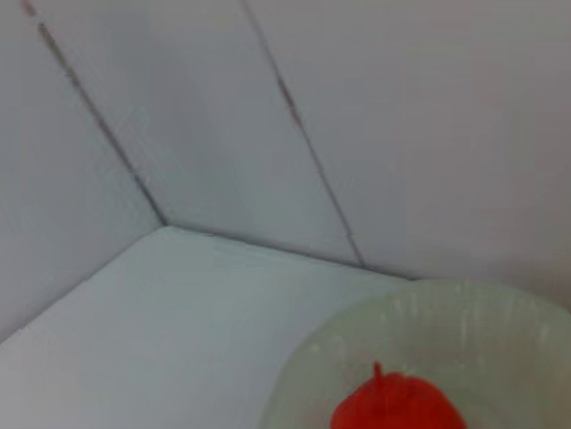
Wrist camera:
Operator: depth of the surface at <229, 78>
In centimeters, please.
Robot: About 57.6 centimeters
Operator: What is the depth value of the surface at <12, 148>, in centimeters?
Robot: About 78.6 centimeters
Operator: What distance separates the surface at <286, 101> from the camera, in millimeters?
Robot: About 542 millimeters
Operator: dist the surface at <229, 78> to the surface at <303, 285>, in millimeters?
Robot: About 223 millimeters
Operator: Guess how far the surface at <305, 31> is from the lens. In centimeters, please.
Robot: About 47.1 centimeters
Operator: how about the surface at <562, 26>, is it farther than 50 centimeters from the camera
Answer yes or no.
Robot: No
